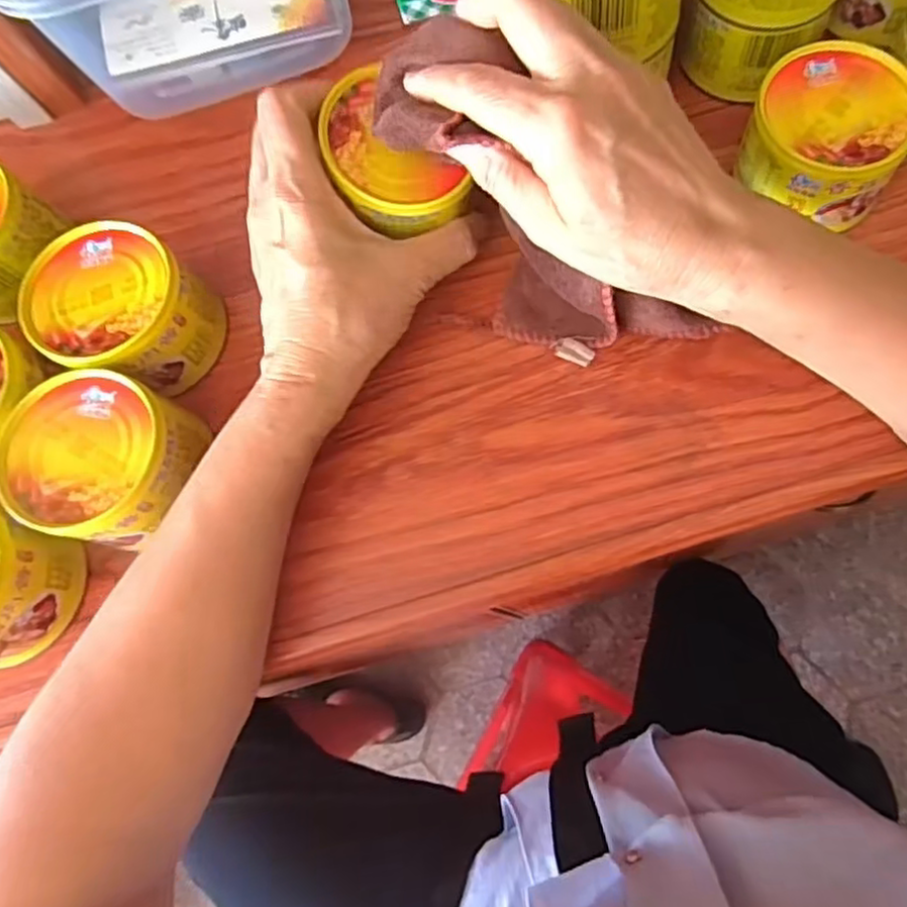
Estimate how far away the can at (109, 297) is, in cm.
32.2
